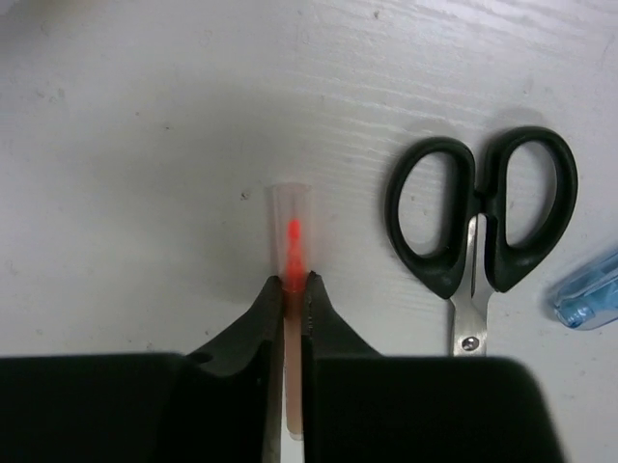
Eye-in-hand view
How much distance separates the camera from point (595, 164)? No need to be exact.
129mm.
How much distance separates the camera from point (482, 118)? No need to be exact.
124mm.
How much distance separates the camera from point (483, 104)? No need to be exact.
122mm.
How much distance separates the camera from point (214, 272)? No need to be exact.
148mm.
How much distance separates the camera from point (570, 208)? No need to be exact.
129mm.
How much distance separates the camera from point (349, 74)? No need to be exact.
120mm.
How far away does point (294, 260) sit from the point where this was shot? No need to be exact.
144mm.
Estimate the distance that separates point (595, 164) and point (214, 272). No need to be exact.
141mm.
